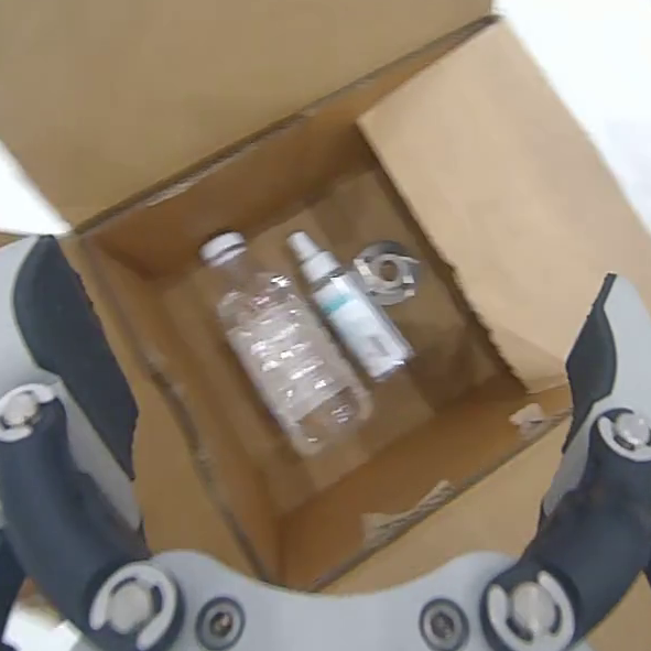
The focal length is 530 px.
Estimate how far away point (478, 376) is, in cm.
45.7
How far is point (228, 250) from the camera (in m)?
0.415
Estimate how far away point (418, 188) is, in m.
0.354
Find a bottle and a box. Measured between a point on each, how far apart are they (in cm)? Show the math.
Bottle: pixel (291, 359), depth ~ 40.2 cm
Box: pixel (291, 49), depth ~ 29.3 cm
Difference in the image plane ~ 19.5 cm
Depth difference = 40.2 - 29.3 = 10.9 cm
Total distance = sqrt(difference in the image plane**2 + depth difference**2) = sqrt(19.5**2 + 10.9**2) = 22.3 cm
